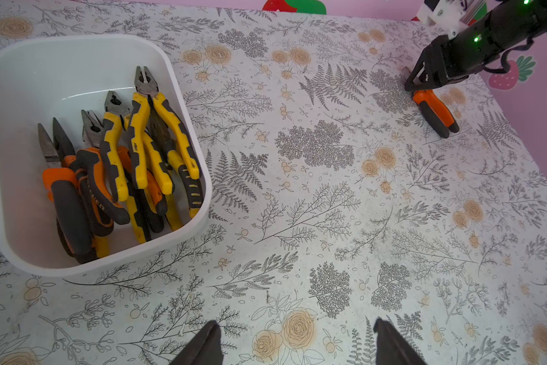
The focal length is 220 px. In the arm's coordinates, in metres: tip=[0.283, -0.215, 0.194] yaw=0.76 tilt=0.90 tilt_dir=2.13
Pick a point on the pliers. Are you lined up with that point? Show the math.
Pliers: pixel (147, 95)
Spot straight below the gripper: (267, 313)
Gap right in the picture ≈ -0.160 m
Gap up in the picture ≈ 0.227 m
Picture right, in the arm's axes = (cos(yaw), sin(yaw)) = (cos(0.76), sin(0.76)) = (0.725, 0.689)
Picture up, in the arm's axes = (-sin(yaw), cos(yaw)) = (-0.689, 0.725)
Move = gap right × picture right + gap up × picture up = -0.160 × (0.725, 0.689) + 0.227 × (-0.689, 0.725) = (-0.272, 0.054) m
Target = tip + move = (0.283, -0.215) + (-0.272, 0.054) = (0.011, -0.161) m
Distance to move = √((-0.272)² + 0.054²) = 0.277 m
Lined up (within 0.02 m)? 0.277 ≥ 0.02, so no
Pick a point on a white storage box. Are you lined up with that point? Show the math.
White storage box: pixel (56, 75)
Spot straight below the gripper: (267, 313)
Gap right in the picture ≈ -0.251 m
Gap up in the picture ≈ 0.231 m
Picture right, in the arm's axes = (cos(yaw), sin(yaw)) = (cos(0.76), sin(0.76)) = (0.725, 0.689)
Picture up, in the arm's axes = (-sin(yaw), cos(yaw)) = (-0.689, 0.725)
Move = gap right × picture right + gap up × picture up = -0.251 × (0.725, 0.689) + 0.231 × (-0.689, 0.725) = (-0.341, -0.005) m
Target = tip + move = (0.283, -0.215) + (-0.341, -0.005) = (-0.058, -0.220) m
Distance to move = √((-0.341)² + (-0.005)²) = 0.341 m
Lined up (within 0.02 m)? 0.341 ≥ 0.02, so no
